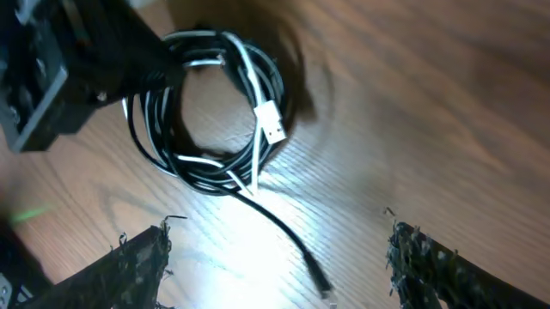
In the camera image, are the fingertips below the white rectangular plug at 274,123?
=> yes
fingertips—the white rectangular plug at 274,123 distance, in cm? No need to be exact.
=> 10 centimeters
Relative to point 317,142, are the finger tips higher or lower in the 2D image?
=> lower
